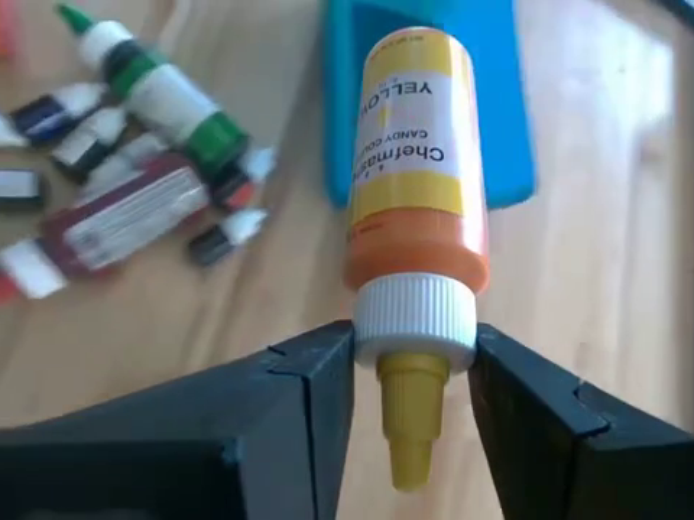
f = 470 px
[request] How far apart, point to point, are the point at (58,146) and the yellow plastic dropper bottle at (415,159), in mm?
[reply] approx 224 millimeters
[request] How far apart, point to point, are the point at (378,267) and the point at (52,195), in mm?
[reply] approx 223 millimeters
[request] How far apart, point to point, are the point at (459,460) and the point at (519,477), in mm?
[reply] approx 253 millimeters
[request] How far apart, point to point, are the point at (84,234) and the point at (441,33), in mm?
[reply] approx 188 millimeters
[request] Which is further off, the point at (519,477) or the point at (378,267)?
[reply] My answer is the point at (378,267).
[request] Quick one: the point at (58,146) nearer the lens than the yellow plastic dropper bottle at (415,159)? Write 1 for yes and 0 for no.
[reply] 0
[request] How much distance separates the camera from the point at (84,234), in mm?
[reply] Estimated at 230 millimeters.
